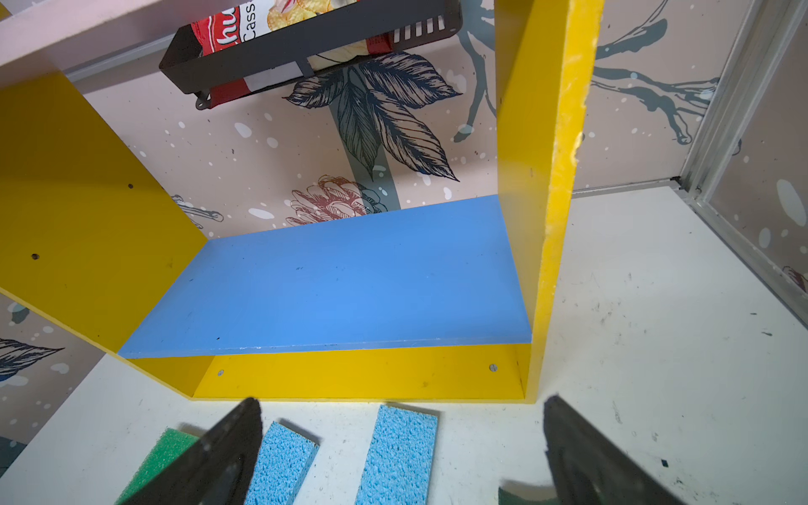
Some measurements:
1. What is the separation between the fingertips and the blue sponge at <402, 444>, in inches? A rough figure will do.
11 inches
